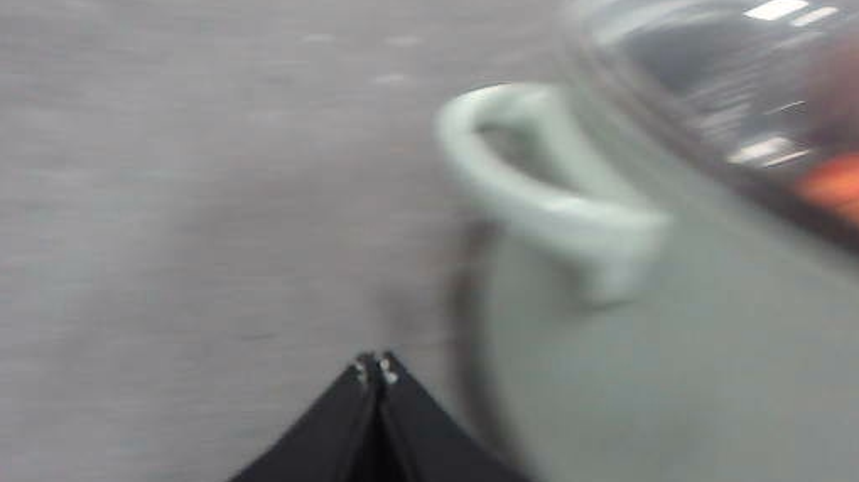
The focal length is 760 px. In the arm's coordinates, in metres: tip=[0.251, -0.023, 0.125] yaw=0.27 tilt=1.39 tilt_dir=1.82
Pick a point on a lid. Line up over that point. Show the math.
Lid: at (758, 58)
Where the gripper would land: below the image
Offset right in the image ≈ 0.149 m
Offset up in the image ≈ 0.195 m
Image right, in the arm's axes = (cos(yaw), sin(yaw)) = (cos(0.27), sin(0.27)) = (0.964, 0.267)
Image up, in the arm's axes = (-sin(yaw), cos(yaw)) = (-0.267, 0.964)
Move = offset right × image right + offset up × image up = 0.149 × (0.964, 0.267) + 0.195 × (-0.267, 0.964) = (0.092, 0.228) m
Goal = tip + move = (0.251, -0.023) + (0.092, 0.228) = (0.343, 0.205) m
Length of the move = √(0.092² + 0.228²) = 0.246 m
Lined up before moving (within 0.02 m)? 0.246 ≥ 0.02, so no
